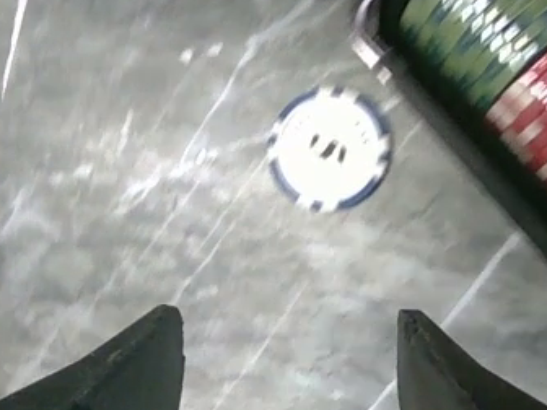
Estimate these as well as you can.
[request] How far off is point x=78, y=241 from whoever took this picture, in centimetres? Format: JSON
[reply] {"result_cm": 26.0}
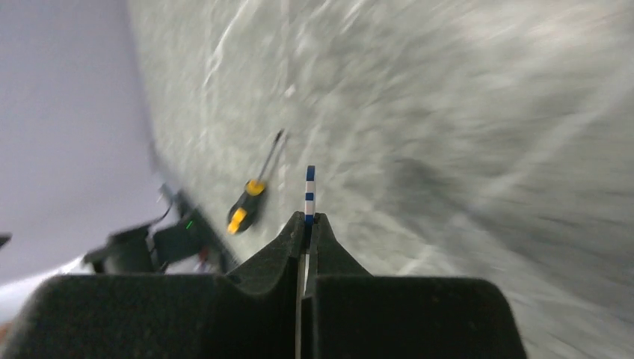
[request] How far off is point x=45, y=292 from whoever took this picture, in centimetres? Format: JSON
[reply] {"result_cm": 3.2}
